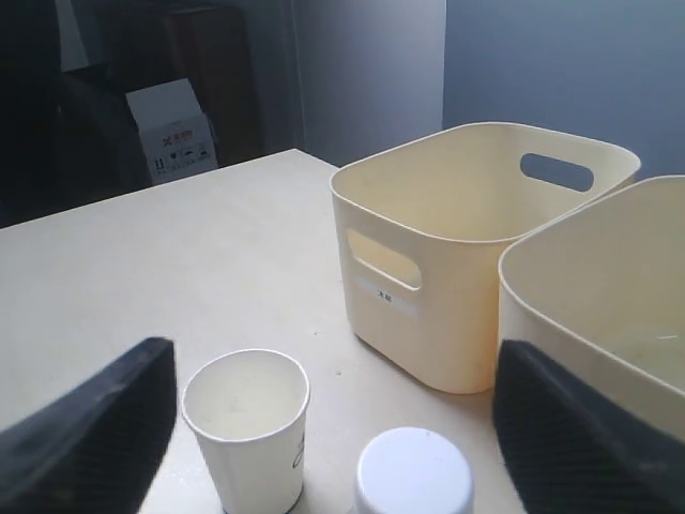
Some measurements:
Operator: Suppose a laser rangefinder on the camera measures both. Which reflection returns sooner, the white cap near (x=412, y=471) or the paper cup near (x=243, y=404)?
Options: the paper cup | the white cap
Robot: the white cap
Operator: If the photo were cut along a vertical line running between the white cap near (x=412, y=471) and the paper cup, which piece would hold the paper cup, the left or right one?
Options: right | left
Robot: left
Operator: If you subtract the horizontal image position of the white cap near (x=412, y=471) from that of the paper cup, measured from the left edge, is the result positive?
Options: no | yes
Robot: no
